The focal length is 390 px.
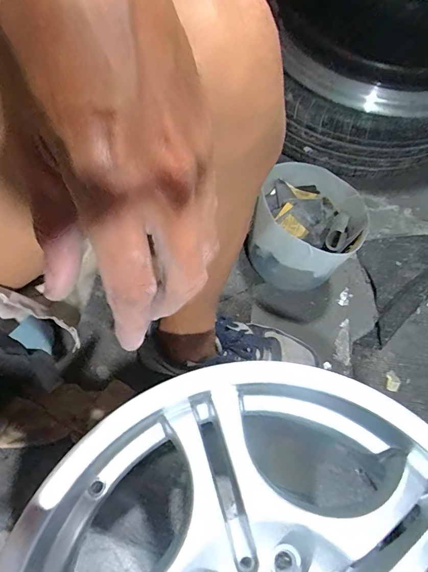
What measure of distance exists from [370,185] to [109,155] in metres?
0.80

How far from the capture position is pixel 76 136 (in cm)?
12.6

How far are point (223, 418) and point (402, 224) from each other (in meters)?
0.59

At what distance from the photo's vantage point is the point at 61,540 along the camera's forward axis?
0.36 metres

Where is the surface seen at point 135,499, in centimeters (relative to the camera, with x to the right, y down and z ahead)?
(-10.6, 28.8, 52.1)

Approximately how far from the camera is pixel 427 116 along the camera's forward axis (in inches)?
27.53

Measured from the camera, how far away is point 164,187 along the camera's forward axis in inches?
5.49

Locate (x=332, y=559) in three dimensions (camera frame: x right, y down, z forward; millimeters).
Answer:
(106, 245, 345)

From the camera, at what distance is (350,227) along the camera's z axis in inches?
24.67

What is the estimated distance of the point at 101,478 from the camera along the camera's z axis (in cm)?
38.3

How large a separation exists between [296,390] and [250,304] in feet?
0.91

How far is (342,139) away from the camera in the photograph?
739 mm

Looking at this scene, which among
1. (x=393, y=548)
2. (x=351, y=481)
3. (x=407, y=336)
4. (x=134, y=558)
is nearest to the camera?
(x=393, y=548)

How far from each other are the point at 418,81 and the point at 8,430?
0.83 m

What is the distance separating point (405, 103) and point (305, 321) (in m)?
0.42

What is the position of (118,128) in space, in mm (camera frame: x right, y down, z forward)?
(-32, -53, 129)

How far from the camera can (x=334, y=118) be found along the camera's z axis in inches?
28.34

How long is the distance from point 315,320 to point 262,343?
0.14 metres

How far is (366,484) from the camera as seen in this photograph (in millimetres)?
536

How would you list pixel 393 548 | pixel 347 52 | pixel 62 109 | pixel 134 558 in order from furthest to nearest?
pixel 347 52 → pixel 134 558 → pixel 393 548 → pixel 62 109

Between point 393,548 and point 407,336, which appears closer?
point 393,548

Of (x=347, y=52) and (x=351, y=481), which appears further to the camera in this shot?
(x=347, y=52)

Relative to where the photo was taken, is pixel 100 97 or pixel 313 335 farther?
pixel 313 335
